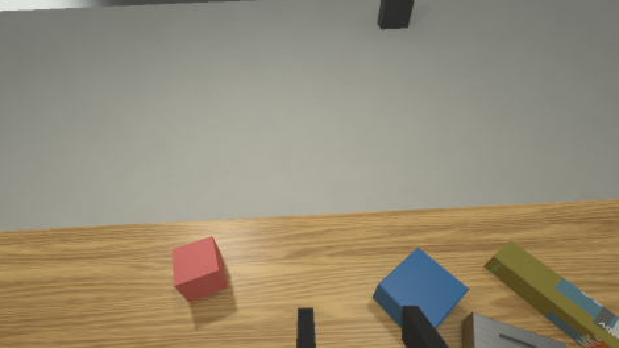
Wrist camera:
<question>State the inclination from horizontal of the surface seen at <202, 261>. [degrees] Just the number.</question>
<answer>0</answer>
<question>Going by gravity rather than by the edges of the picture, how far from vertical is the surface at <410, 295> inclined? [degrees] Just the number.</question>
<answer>90</answer>
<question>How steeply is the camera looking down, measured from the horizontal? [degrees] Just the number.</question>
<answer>45</answer>
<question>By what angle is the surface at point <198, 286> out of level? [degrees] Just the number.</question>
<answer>90</answer>
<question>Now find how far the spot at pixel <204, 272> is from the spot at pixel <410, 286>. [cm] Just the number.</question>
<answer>16.5</answer>
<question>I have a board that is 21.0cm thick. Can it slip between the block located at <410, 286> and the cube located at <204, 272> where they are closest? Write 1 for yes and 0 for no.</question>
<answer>0</answer>
